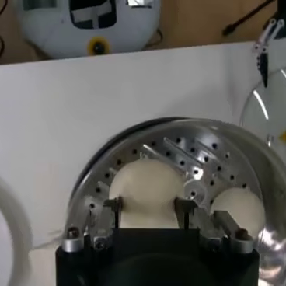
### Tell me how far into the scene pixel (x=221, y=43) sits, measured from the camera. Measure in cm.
129.8 centimetres

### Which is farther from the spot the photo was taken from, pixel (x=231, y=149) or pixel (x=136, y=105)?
pixel (x=136, y=105)

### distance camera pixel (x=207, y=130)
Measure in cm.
35.6 centimetres

